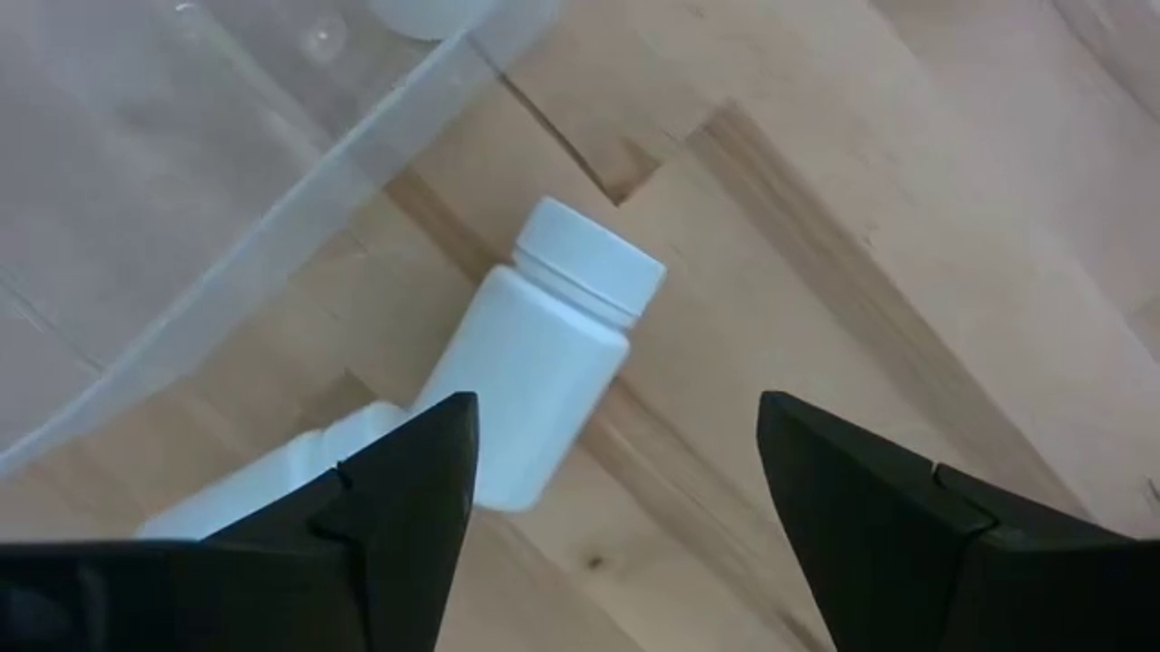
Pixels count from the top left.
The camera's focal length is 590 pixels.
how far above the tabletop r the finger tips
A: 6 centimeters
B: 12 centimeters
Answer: A
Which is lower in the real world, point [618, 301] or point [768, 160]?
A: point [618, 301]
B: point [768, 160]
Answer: B
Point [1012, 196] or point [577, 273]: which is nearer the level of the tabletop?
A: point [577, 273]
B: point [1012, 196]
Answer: B
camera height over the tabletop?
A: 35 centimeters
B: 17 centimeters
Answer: B
